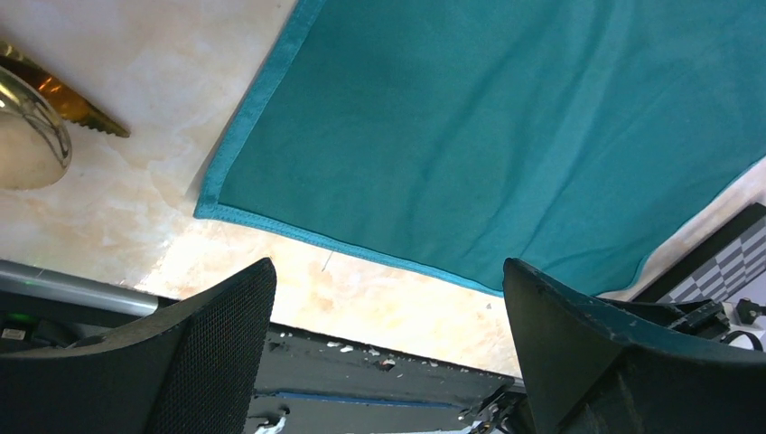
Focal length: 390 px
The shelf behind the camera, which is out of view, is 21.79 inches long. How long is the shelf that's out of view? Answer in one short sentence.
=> The shelf is 21.79 inches long.
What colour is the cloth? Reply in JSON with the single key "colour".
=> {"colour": "teal"}
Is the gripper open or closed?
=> The gripper is open.
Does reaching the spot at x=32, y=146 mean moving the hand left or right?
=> left
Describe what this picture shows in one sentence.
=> Two dark gripper fingers are held over a teal cloth spread on a pale, marbled surface, with a shiny metallic object and an amber-coloured serrated item off to one side.
